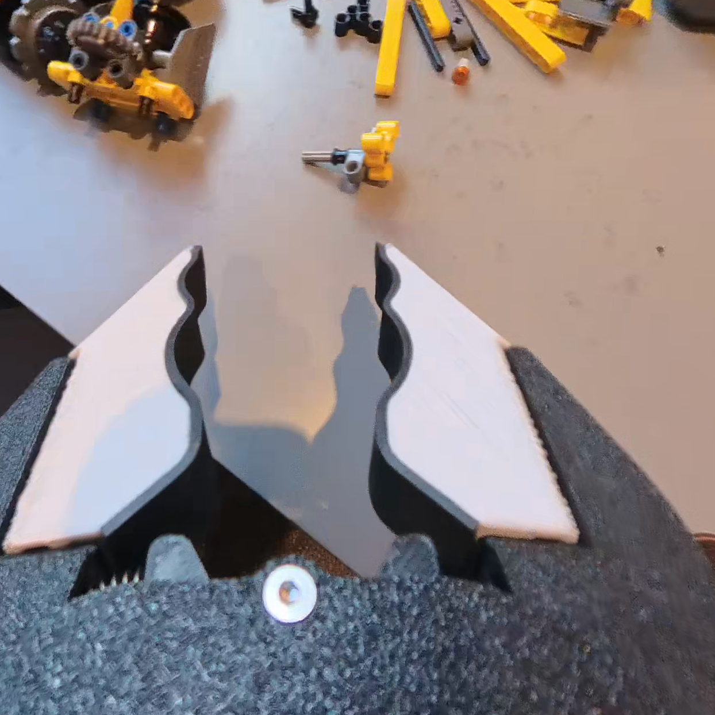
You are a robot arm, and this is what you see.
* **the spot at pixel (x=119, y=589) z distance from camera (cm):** 5
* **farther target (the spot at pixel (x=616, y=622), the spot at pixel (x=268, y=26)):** spot at pixel (x=268, y=26)
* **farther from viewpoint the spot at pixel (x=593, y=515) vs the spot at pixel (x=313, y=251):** spot at pixel (x=313, y=251)
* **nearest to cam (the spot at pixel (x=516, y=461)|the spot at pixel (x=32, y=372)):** spot at pixel (x=516, y=461)
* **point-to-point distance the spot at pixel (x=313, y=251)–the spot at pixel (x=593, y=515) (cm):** 14
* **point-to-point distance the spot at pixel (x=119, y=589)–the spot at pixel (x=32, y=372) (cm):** 26
